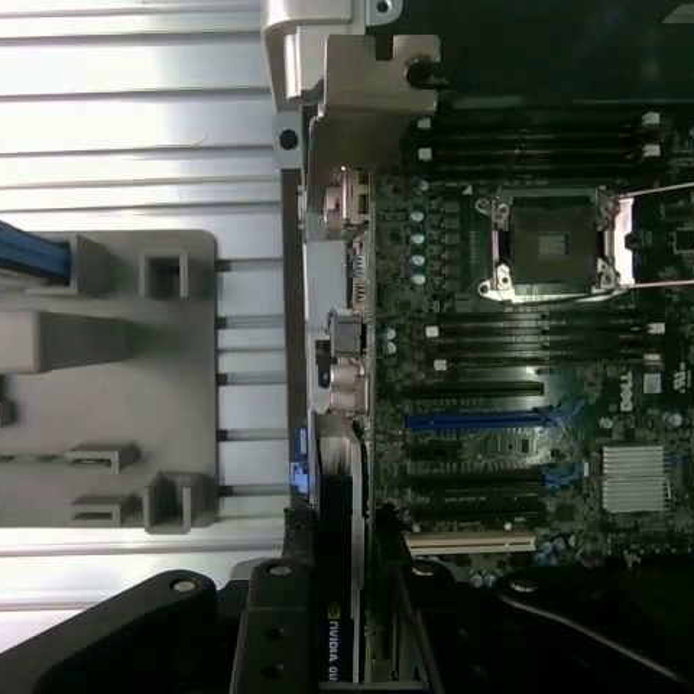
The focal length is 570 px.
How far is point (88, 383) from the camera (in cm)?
40.0
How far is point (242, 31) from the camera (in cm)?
39.3
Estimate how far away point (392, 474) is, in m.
0.39
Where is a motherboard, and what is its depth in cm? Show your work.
Pixel: (557, 273)
Endpoints: (559, 117), (559, 563)
Span in the image = 563 - 117 = 446 px
Physical span ≈ 30.1 cm
Distance = focal length × physical span / span in the image = 570 × 30.1 / 446 = 38.5 cm
